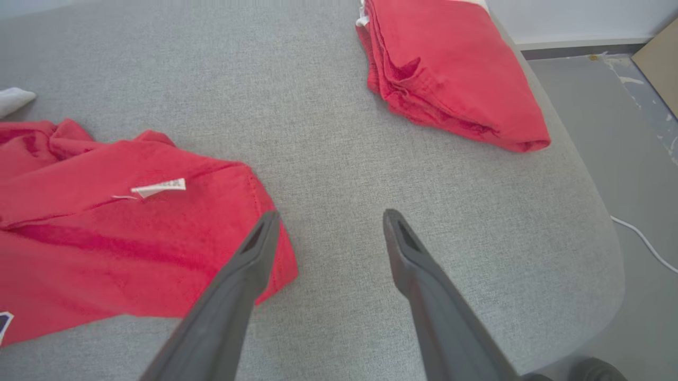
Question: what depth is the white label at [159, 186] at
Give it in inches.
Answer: 6.1 in

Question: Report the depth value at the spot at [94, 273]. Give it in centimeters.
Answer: 16.0 cm

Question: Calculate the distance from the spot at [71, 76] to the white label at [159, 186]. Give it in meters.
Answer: 0.211 m

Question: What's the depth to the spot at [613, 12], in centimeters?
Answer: 59.2 cm

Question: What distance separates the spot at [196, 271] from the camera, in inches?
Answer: 6.9 in

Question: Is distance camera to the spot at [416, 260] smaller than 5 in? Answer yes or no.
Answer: Yes

